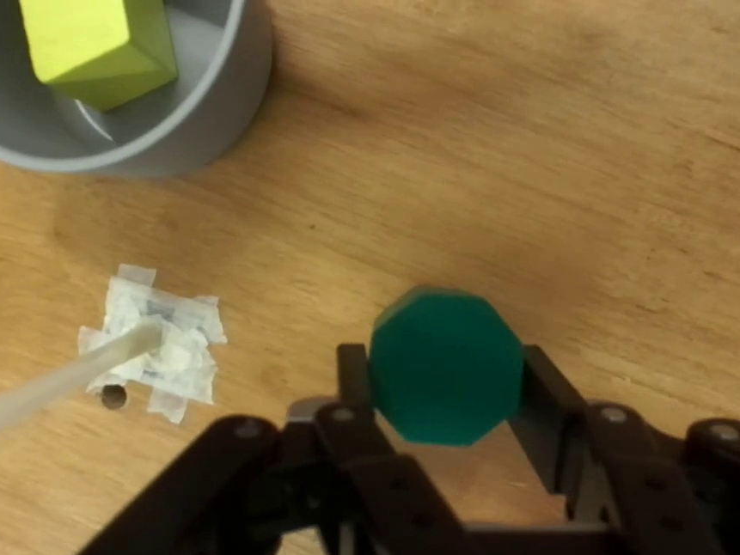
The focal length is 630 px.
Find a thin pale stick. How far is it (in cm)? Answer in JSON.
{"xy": [28, 396], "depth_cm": 13.9}
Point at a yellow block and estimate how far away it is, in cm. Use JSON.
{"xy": [80, 38], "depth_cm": 16.3}
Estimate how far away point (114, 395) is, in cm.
21.1
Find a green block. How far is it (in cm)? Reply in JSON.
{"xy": [449, 378], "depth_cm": 15.5}
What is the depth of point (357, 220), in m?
0.20
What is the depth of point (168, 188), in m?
0.20
